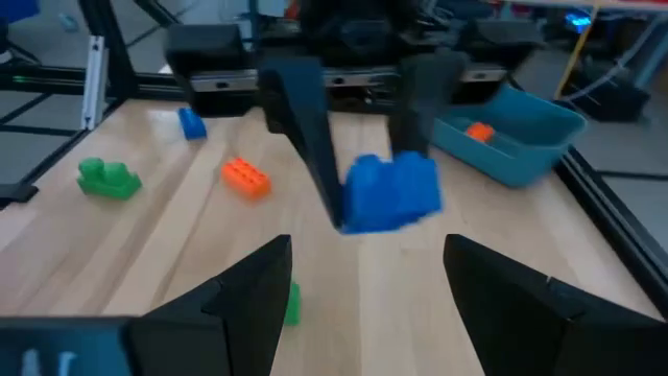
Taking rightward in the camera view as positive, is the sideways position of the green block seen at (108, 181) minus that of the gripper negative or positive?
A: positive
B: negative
B
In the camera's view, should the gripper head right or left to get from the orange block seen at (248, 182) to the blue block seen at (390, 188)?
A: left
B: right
B
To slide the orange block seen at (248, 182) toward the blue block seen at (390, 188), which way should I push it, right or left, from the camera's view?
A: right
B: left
A
